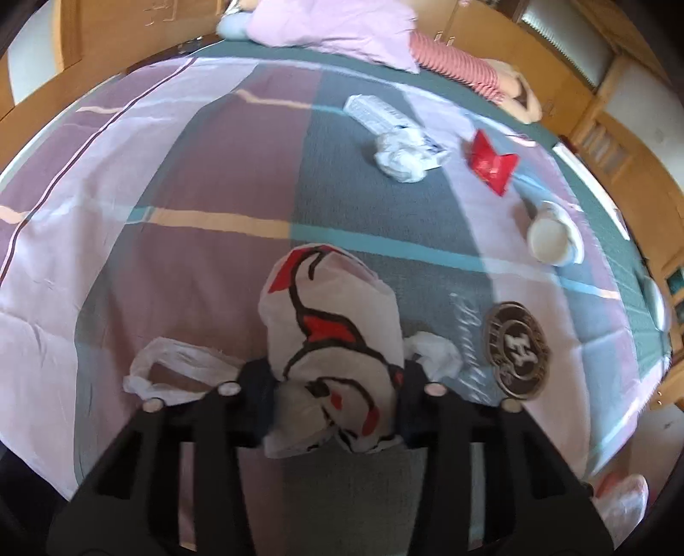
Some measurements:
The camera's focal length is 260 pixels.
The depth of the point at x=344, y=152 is 22.6 cm.
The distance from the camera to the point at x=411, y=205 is 20.4 cm.
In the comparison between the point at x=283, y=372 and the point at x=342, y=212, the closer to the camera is the point at x=283, y=372.
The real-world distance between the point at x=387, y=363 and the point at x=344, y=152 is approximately 20.2 cm.
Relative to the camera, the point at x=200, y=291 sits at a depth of 13.1 cm.
